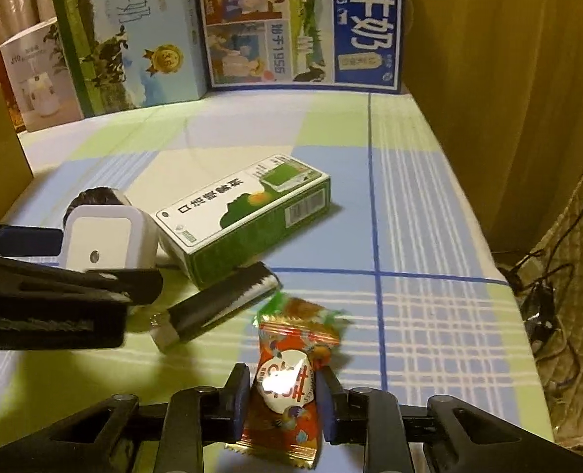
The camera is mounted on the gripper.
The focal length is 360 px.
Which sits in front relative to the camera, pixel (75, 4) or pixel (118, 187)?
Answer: pixel (118, 187)
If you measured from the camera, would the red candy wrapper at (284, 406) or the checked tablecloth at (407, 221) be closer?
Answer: red candy wrapper
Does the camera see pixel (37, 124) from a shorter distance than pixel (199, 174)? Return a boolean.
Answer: false
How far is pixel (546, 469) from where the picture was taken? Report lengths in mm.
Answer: 46
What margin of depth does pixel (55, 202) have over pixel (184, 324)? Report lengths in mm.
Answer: 129
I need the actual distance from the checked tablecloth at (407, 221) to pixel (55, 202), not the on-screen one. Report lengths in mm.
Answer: 333
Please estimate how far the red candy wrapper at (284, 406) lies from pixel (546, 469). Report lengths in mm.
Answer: 91
